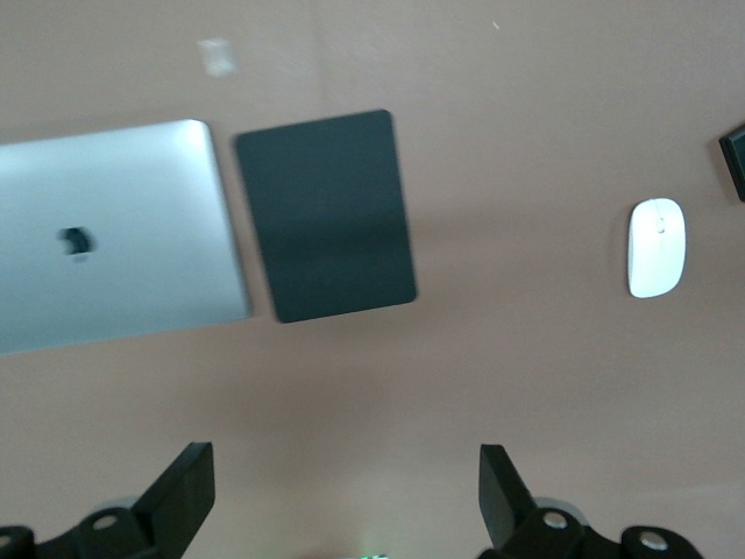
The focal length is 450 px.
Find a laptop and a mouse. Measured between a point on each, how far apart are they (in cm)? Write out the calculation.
Laptop: at (111, 249), depth ≈ 46.5 cm
Mouse: at (658, 247), depth ≈ 49.4 cm
Difference across the image ≈ 58.6 cm
Depth difference = 49.4 − 46.5 = 2.9 cm
Total distance = √(difference across the image² + depth difference²) = √(58.6² + 2.9²) = 58.7 cm
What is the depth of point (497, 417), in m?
0.569
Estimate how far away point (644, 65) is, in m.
0.445
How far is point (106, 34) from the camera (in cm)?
41.1
